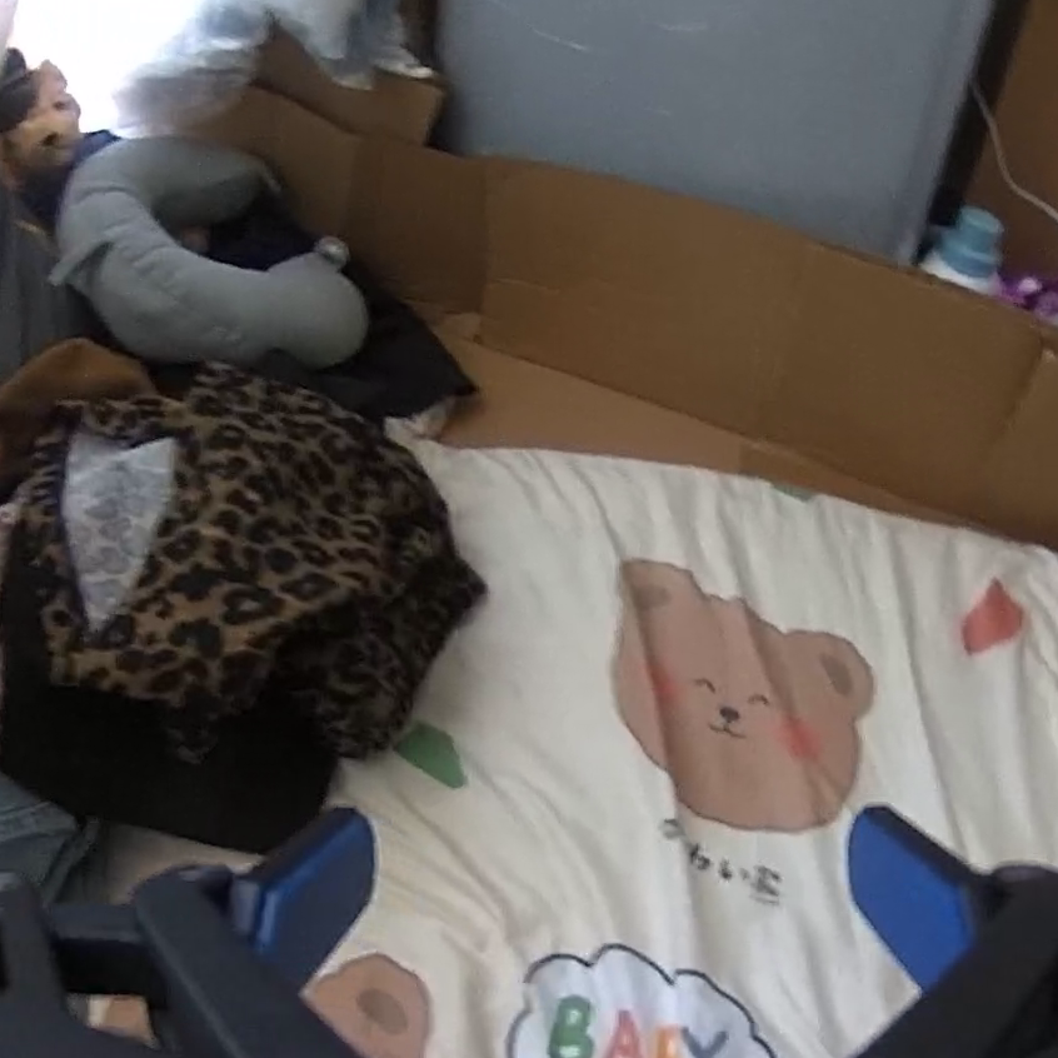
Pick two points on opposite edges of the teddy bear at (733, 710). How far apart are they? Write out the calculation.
Physical span ≈ 19.8 cm
Edge pixels: (616, 660), (858, 765)
Span in pixels = √((858 - 616)² + (765 - 660)²) = 264 px
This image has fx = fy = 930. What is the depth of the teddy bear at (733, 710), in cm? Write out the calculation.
Depth = focal length · physical span / span in pixels = 930 · 19.8 / 264 = 69.8 cm
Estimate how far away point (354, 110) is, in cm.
74.6
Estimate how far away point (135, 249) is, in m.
0.63
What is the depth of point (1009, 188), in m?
0.83
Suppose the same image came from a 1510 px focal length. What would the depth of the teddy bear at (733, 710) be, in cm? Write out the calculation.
Depth = focal length · physical span / span in pixels = 1510 · 19.8 / 264 = 113.2 cm
